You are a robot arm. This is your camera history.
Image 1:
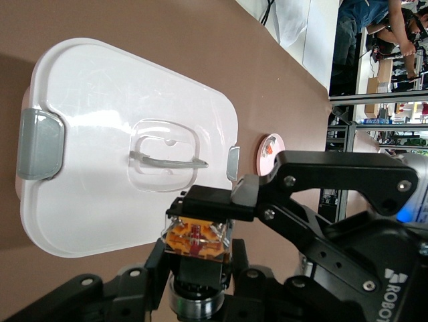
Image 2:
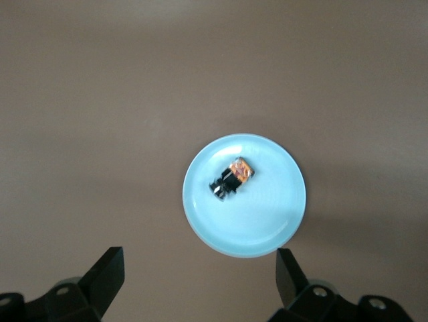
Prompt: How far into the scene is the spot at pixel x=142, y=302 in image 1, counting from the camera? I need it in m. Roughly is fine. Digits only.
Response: 0.09

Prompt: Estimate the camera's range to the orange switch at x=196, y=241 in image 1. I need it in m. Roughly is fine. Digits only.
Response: 0.13

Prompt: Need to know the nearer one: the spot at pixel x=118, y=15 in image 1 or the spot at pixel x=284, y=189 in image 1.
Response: spot at pixel x=284, y=189 in image 1

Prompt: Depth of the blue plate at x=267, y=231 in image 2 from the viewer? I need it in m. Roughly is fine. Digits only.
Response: 0.40

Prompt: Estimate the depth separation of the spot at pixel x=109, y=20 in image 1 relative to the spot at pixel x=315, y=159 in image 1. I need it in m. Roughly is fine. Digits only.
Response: 0.29

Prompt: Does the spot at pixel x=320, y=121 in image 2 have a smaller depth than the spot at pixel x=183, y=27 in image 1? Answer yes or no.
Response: Yes

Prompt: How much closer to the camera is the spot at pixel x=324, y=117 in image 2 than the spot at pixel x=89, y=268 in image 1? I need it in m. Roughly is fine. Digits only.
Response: 0.07

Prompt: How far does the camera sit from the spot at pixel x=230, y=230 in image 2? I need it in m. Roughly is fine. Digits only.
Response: 0.41

